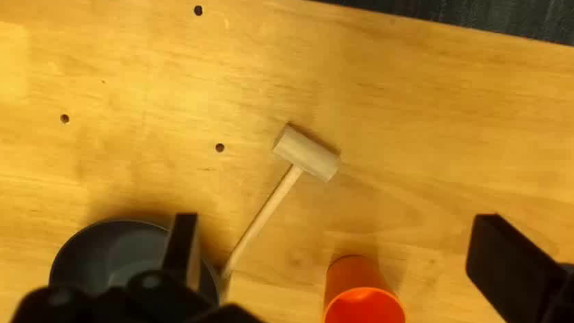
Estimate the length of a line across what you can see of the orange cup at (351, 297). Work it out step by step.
Physical size ≈ 7.7 cm
Edges: (324, 296), (399, 300)
Size in pixels = √((399 − 324)² + (300 − 296)²) = 75 px
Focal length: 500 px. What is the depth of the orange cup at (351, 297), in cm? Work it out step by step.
Distance from the camera = focal length × physical size / size in pixels = 500 × 7.7 / 75 = 51.3 cm
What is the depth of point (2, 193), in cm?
54.2
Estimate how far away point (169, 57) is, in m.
0.482
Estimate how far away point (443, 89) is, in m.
0.472
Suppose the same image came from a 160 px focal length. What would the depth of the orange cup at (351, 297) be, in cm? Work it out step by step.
Distance from the camera = focal length × physical size / size in pixels = 160 × 7.7 / 75 = 16.4 cm
